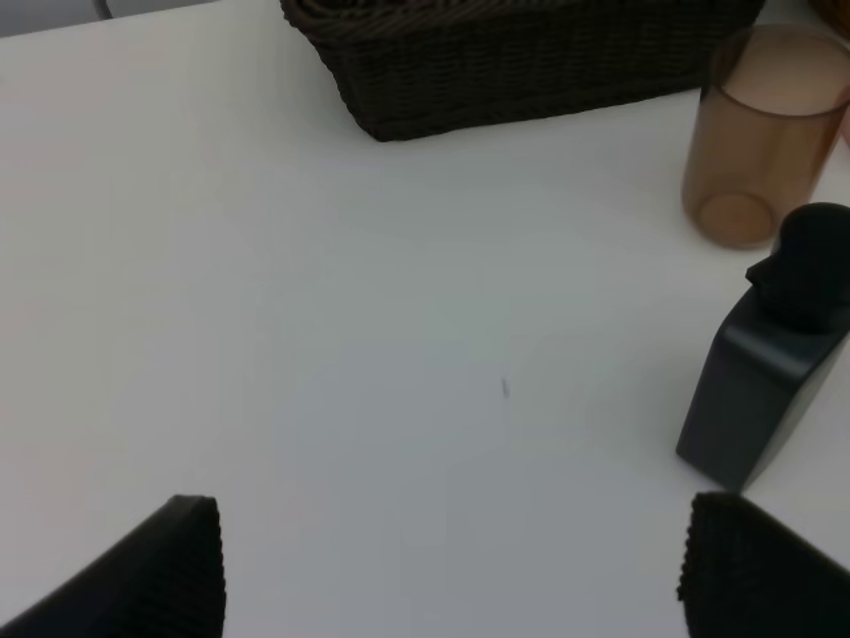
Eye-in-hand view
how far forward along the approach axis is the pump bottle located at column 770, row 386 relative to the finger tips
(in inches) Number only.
5.9
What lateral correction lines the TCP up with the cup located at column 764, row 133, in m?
right: 0.146
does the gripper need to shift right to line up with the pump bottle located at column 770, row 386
yes
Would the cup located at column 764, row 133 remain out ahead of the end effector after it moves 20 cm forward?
yes
